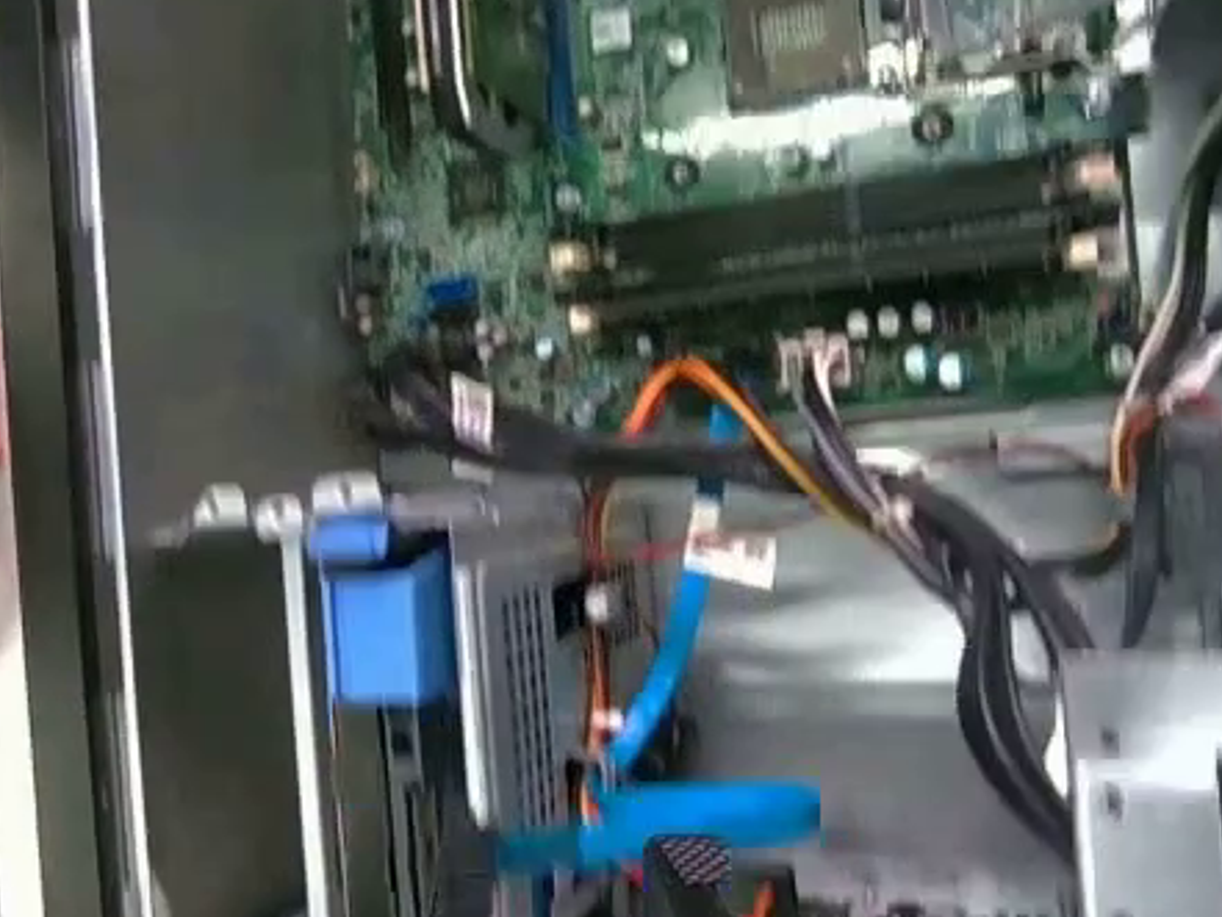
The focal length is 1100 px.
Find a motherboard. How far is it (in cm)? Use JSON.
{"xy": [741, 76], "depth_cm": 34.1}
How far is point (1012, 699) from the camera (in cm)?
22.7
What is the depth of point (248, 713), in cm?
32.0
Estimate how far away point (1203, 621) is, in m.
0.24
